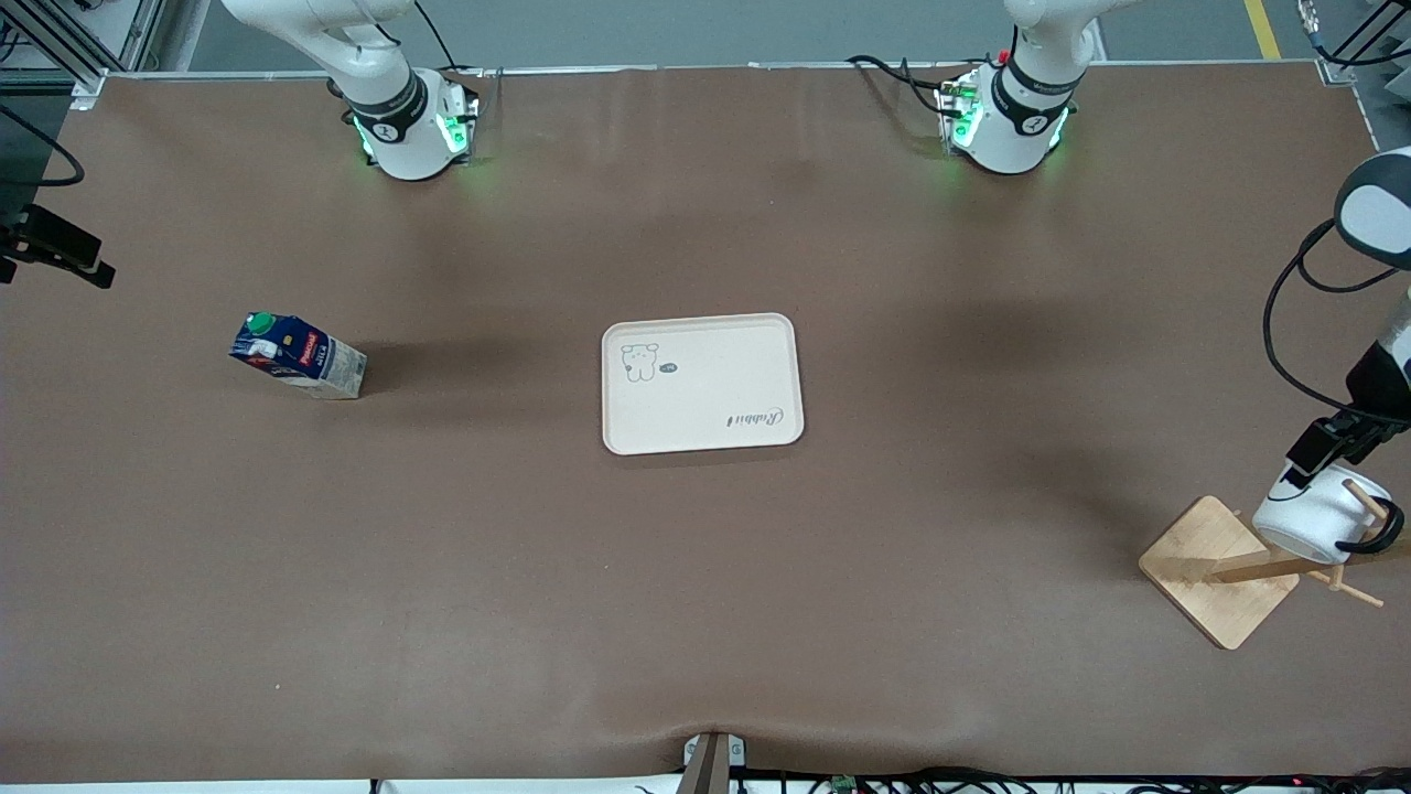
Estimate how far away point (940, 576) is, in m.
1.028
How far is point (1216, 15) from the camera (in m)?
2.428
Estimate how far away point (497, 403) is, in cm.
114.0
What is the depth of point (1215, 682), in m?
0.971
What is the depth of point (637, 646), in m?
1.004
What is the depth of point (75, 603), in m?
1.040
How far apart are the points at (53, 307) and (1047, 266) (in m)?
1.653
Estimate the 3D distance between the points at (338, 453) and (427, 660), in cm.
34.4
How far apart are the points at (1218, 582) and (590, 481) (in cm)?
89.7
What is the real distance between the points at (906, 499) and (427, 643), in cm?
71.2
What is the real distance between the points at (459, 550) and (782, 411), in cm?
52.0
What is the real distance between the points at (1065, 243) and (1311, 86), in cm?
60.6
